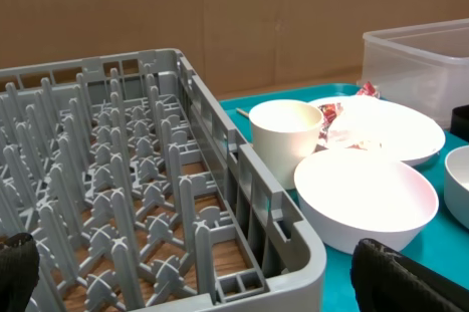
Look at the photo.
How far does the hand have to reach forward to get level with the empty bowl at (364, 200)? Approx. 7.9 inches.
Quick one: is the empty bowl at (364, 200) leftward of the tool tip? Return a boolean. False
